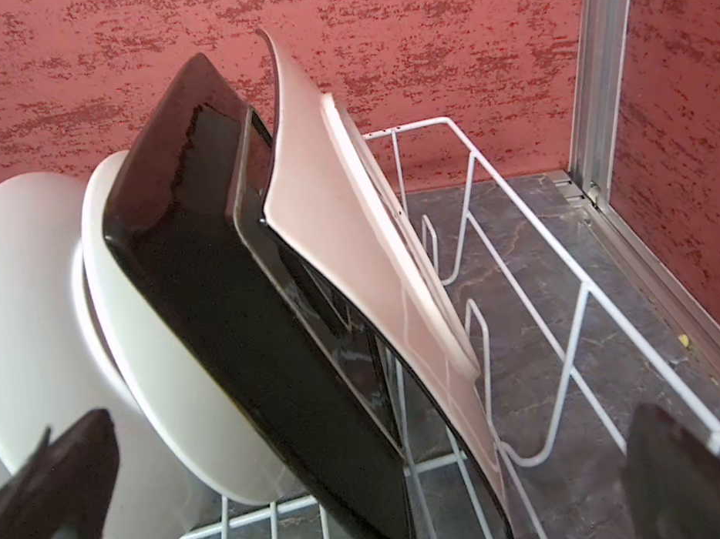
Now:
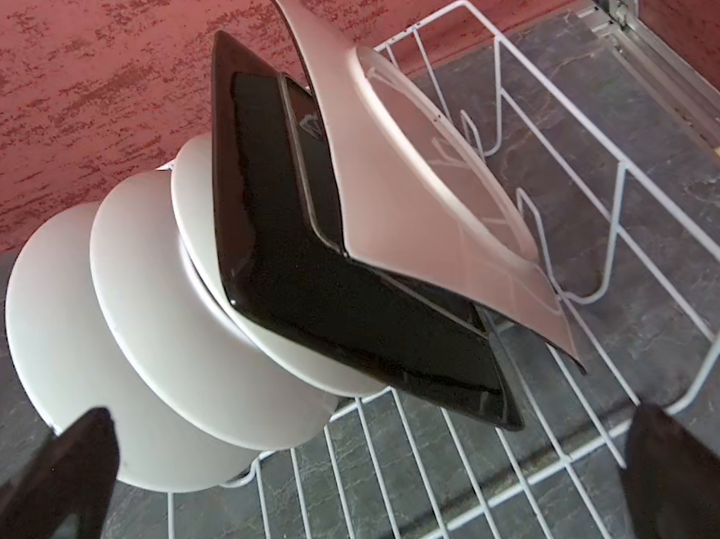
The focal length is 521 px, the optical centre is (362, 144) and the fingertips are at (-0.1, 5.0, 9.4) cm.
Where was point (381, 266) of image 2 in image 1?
[308, 260]
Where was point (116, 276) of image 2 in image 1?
out of view
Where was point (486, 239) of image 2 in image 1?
[431, 313]
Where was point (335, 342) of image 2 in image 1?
[230, 372]
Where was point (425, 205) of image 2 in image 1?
[370, 245]
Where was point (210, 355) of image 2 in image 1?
[60, 378]
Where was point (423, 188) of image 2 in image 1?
[371, 230]
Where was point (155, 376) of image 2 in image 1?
out of view
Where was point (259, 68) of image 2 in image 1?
[228, 103]
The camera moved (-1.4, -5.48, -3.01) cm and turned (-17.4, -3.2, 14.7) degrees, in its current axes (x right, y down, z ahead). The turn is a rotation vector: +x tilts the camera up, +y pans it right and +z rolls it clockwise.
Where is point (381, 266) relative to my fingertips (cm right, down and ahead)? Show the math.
In image 1: (308, 260)
Lens distortion: small
Corrected for the turn = (308, 260) rotated by (17.4, 3.2, -14.7) degrees = (348, 107)
Shift in y = 107 - 266 = -159 px
Pixels from centre = 107 - 144 = -37 px
Depth = (focal length * move down - pixels from centre * move ahead) / shift = (521 * (-5.48) - (-37) * (-3.01)) / (-159) = (-2855.08 - 111.37) / (-159) = -2966.45 / (-159) = 18.7 cm
Right of the camera ~ 0.7 cm
Down from the camera ~ 4.1 cm
Offset = (right, down, depth) - fingertips = (0.7, 4.1, 18.7) - (-0.1, 5.0, 9.4) = (0.8, -0.9, 9.3) cm
If I closed now, would that point be between the fingertips? no
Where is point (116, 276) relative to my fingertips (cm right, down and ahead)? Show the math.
In image 1: out of view, so can't triangulate
Depth ~ 27.3 cm
Right of the camera ~ -13.0 cm
Down from the camera ~ 6.5 cm
Offset = (right, down, depth) - fingertips = (-13.0, 6.5, 27.3) - (-0.1, 5.0, 9.4) = (-12.9, 1.5, 17.9) cm
If I closed now, would that point be between the fingertips? no
